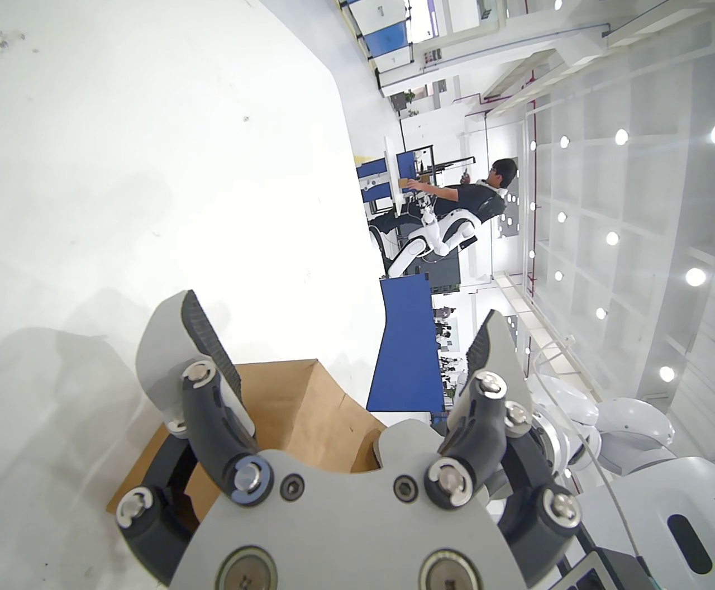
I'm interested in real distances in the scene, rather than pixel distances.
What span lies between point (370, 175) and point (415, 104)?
14.924ft

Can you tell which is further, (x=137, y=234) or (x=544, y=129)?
(x=544, y=129)

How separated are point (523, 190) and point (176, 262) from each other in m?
7.543

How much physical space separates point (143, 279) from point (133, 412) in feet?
0.220

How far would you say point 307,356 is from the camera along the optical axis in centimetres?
30.4

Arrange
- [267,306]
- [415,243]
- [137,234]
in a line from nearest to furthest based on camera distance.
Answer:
[137,234]
[267,306]
[415,243]

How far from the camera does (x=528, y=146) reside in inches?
226.19

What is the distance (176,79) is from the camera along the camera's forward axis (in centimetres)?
16.9

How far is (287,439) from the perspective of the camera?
108 mm

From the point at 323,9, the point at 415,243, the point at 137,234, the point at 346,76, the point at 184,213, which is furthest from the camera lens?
the point at 346,76

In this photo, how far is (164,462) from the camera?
77mm

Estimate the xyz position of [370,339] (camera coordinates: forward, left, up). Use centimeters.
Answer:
(57.5, -4.8, -8.1)

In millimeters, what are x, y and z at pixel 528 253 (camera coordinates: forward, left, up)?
(6260, -4317, 1165)

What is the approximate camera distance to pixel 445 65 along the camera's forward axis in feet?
14.639

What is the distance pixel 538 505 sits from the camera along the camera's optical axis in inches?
2.42

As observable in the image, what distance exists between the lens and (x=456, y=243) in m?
2.329

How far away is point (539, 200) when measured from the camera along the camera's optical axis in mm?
5938

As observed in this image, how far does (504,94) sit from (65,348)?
814.8cm

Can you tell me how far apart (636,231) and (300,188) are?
18.694ft

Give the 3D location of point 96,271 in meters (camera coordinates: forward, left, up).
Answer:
(0.117, 0.116, 0.014)

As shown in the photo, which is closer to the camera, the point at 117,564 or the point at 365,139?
the point at 117,564

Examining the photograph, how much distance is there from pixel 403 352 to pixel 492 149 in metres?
6.768
